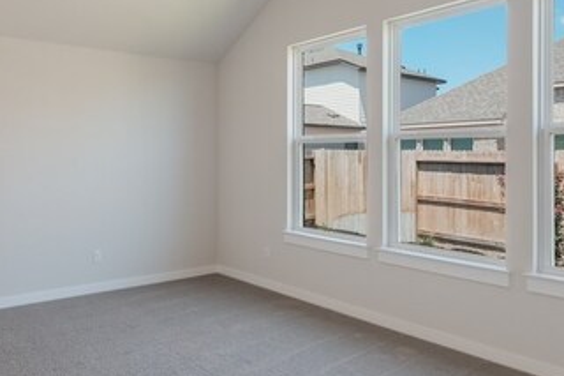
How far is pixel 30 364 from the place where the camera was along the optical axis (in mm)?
3110

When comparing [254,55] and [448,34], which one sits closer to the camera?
[448,34]

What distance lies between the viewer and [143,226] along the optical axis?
5179mm

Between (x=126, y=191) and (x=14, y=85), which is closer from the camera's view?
(x=14, y=85)

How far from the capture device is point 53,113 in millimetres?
4425

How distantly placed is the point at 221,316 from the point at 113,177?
1780mm

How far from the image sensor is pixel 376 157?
4.31m

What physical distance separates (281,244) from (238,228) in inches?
26.7

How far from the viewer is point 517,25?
352cm

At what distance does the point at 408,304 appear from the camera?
4.10 metres

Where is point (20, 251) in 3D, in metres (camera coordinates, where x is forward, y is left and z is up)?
(4.26, 2.36, -0.58)

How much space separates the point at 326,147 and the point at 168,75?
6.12 ft

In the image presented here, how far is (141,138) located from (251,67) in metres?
1.37

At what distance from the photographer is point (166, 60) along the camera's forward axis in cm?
528

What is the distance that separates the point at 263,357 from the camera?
138 inches

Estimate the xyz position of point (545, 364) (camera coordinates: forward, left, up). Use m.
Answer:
(3.46, -1.52, -1.04)

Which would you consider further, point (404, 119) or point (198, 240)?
point (198, 240)

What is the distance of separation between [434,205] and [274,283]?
1.80m

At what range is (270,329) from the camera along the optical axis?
4.05 m

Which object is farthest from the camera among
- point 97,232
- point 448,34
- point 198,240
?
point 198,240

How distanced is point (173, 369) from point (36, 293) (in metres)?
1.94

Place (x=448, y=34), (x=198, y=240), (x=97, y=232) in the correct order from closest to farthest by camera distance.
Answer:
(x=448, y=34)
(x=97, y=232)
(x=198, y=240)

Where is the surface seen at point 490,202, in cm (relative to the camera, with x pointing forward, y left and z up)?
(382, -137, -9)
